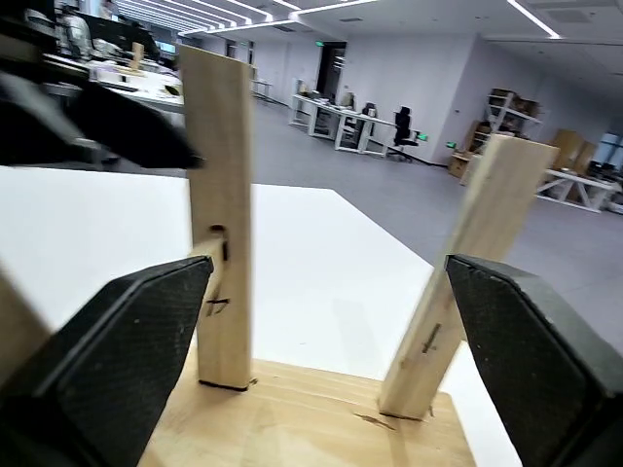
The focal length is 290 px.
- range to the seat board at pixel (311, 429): 205 millimetres
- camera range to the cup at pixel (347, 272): Not visible
